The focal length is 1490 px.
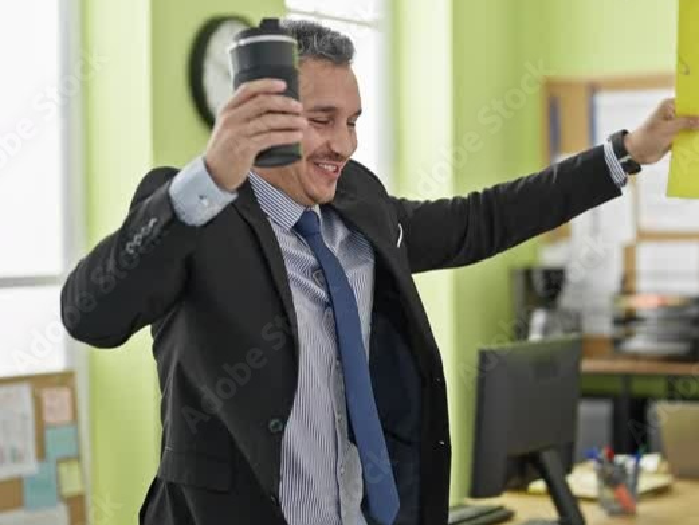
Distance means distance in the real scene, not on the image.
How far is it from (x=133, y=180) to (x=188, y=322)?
217 cm

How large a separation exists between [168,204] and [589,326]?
4.04 metres

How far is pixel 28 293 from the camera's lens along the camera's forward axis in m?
3.93

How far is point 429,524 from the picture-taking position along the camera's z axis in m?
2.11

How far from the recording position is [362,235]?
214 cm

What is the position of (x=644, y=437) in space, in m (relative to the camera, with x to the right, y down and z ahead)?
(1.07, 0.63, 5.34)

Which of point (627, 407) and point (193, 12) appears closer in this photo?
point (193, 12)

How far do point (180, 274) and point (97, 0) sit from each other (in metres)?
2.42

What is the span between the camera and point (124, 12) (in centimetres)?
401

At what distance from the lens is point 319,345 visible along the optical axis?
2.02 metres

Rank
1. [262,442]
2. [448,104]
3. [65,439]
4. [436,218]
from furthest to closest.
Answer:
[448,104] → [65,439] → [436,218] → [262,442]

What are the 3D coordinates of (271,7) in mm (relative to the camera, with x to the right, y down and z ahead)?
(-231, -757, 4430)

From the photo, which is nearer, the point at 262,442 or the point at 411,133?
the point at 262,442

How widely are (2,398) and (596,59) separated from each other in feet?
9.41

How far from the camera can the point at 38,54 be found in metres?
3.96

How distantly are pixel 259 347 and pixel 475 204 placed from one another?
2.23 ft

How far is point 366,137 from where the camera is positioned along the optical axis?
526 cm

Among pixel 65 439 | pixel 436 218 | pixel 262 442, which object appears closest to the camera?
pixel 262 442

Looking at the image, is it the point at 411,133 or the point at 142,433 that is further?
the point at 411,133

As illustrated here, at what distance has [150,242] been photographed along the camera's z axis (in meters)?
1.69

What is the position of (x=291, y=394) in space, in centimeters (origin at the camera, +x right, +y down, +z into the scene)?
(-7, 17, 191)

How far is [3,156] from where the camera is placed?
151 inches

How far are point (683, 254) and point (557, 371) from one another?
6.55 ft
